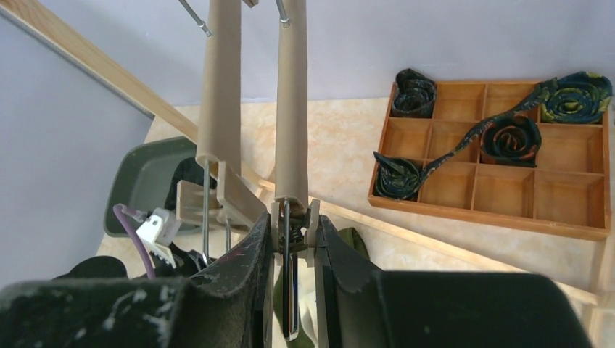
(1) Farther one, the spot at pixel (312, 155) or the spot at pixel (553, 91)?
Solution: The spot at pixel (312, 155).
(2) How far is the spot at pixel (522, 90) from where the picture was taken?
Solution: 0.564 m.
(3) Depth to the spot at pixel (561, 221), please.
Solution: 0.491 m.
